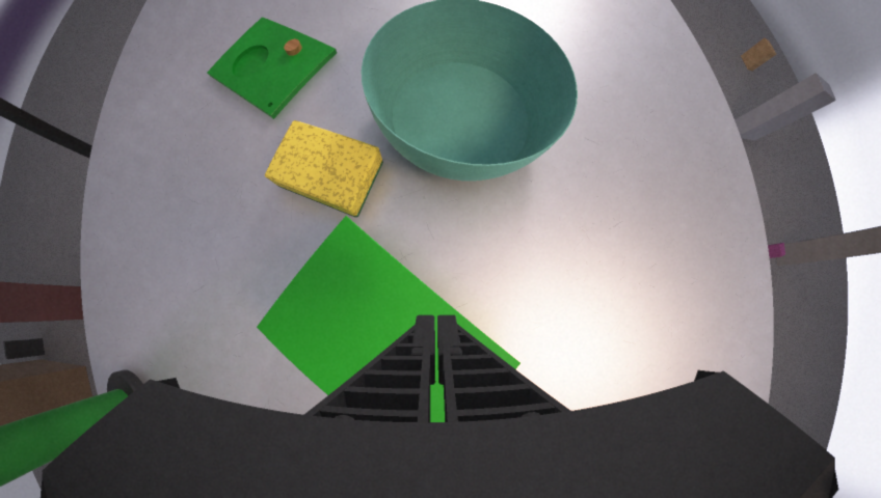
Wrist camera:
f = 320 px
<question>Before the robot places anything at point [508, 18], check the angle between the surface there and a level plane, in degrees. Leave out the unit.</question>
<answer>88</answer>
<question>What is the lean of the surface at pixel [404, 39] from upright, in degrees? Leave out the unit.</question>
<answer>10</answer>
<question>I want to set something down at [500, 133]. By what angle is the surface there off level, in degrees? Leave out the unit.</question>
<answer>0</answer>
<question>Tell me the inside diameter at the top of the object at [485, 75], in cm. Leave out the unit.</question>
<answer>17.1</answer>
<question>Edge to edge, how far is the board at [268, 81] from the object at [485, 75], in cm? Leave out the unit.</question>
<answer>8.8</answer>
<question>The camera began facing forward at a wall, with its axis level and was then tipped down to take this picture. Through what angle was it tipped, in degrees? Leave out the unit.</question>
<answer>83</answer>
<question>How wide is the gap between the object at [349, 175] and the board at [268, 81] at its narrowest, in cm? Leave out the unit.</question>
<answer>4.5</answer>
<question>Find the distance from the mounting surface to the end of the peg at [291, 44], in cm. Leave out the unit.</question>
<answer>0.9</answer>
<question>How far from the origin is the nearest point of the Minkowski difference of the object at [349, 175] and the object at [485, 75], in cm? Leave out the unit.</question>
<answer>1.0</answer>
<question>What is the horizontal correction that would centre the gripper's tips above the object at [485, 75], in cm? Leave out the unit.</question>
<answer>18.7</answer>
